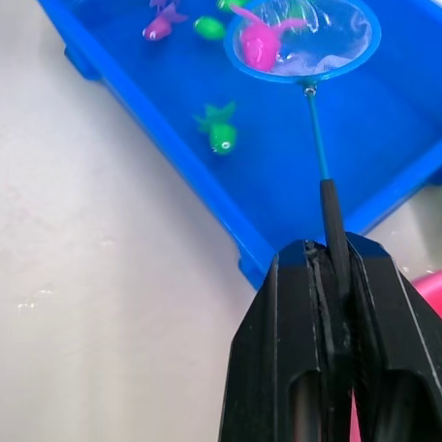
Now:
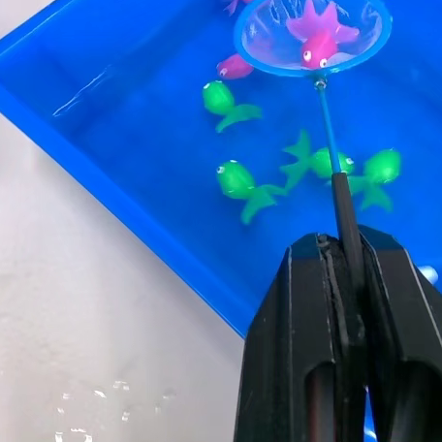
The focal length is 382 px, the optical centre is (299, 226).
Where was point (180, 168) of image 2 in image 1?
[174, 91]
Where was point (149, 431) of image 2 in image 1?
[108, 285]
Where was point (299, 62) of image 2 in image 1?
moved
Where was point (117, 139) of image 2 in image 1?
[128, 62]
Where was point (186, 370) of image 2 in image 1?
[147, 245]
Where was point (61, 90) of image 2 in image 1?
[91, 12]
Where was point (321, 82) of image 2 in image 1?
moved
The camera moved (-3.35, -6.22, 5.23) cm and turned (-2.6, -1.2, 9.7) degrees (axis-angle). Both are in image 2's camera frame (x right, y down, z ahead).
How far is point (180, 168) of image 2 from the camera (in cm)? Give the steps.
Same point in image 1: (174, 91)
Lens distortion: small
Corrected for the turn = (174, 91) rotated by (2.6, 1.2, -9.7) degrees = (158, 95)
Shift in y = 95 - 168 = -73 px
Pixels from centre = 95 - 226 = -131 px
Depth = (focal length · move down - pixels from centre · move ahead) / shift = (382 · (-6.22) - (-131) · 5.23) / (-73) = (-2376.04 - (-685.13)) / (-73) = -1690.91 / (-73) = 23.2 cm
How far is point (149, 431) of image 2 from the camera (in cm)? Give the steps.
Same point in image 1: (108, 285)
Lens distortion: small
Corrected for the turn = (108, 285) rotated by (2.6, 1.2, -9.7) degrees = (130, 297)
Shift in y = 297 - 431 = -134 px
Pixels from centre = 297 - 226 = 71 px
Depth = (focal length · move down - pixels from centre · move ahead) / shift = (382 · (-6.22) - 71 · 5.23) / (-134) = (-2376.04 - 371.33) / (-134) = -2747.37 / (-134) = 20.5 cm
